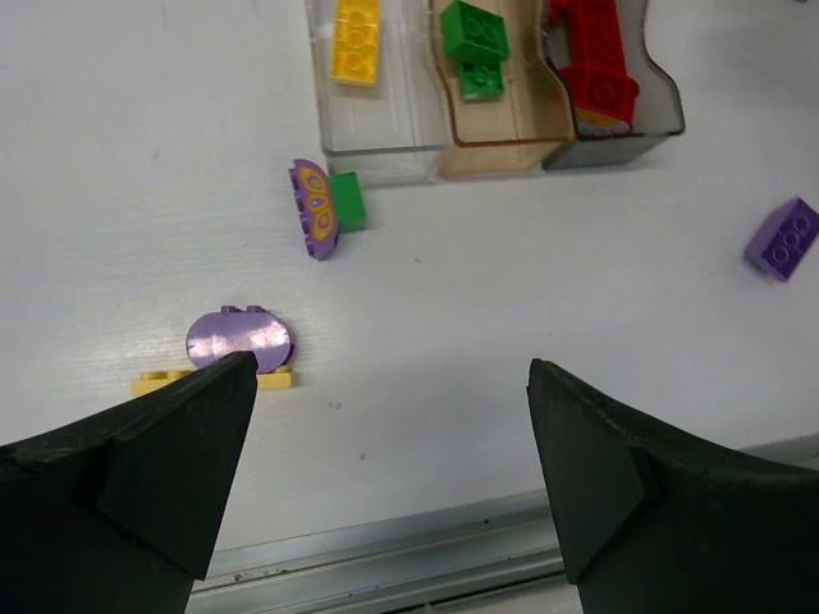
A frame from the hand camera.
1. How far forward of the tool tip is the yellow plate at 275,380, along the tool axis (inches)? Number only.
3.3
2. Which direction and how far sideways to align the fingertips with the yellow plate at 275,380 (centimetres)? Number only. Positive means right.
-7.8
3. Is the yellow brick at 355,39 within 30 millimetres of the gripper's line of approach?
no
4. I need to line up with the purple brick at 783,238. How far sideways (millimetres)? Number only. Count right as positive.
294
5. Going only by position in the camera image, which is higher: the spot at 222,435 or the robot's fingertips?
the robot's fingertips
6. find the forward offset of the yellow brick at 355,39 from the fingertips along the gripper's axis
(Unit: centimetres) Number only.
28.5
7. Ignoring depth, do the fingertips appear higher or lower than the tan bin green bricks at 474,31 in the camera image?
lower
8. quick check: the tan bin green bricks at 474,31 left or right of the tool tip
right
